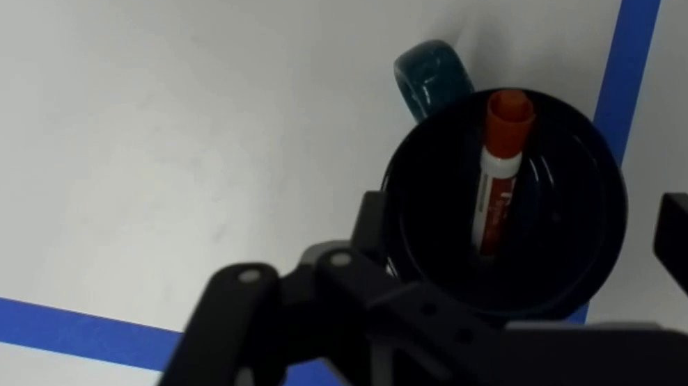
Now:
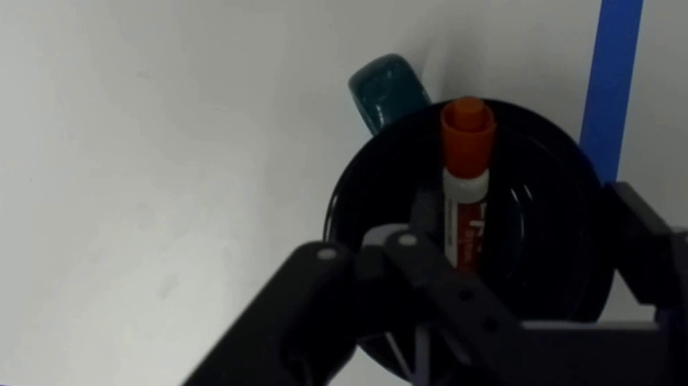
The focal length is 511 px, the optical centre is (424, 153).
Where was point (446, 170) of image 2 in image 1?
[485, 149]
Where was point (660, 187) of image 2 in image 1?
[662, 167]
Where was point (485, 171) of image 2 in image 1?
[519, 153]
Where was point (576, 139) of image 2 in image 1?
[592, 117]
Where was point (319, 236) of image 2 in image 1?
[354, 197]
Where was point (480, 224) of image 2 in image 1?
[509, 195]
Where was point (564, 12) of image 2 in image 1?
[588, 1]
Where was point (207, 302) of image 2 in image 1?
[253, 250]
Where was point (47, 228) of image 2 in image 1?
[109, 178]
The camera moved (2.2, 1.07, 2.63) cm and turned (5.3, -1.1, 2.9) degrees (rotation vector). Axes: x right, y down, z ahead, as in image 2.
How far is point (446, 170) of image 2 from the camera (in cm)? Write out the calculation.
Match in image 1: (485, 149)
Lens distortion: small
With the camera's turn undone = (485, 149) rotated by (-5.3, 1.1, -2.9) degrees = (496, 193)
Disparity in x = 496 - 446 = 50 px
Pixels from centre = 496 - 424 = 72 px
Depth = (focal length · move right - pixels from centre · move ahead) / disparity = (511 · 2.2 - 72 · 2.63) / 50 = (1124.2 - 189.36) / 50 = 934.84 / 50 = 18.7 cm
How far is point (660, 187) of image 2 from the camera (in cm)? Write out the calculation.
Match in image 1: (662, 167)
Lens distortion: small
With the camera's turn undone = (662, 167) rotated by (-5.3, 1.1, -2.9) degrees = (677, 202)
Disparity in x = 677 - 660 = 17 px
Pixels from centre = 677 - 424 = 253 px
Depth = (focal length · move right - pixels from centre · move ahead) / disparity = (511 · 2.2 - 253 · 2.63) / 17 = (1124.2 - 665.39) / 17 = 458.81 / 17 = 27.0 cm
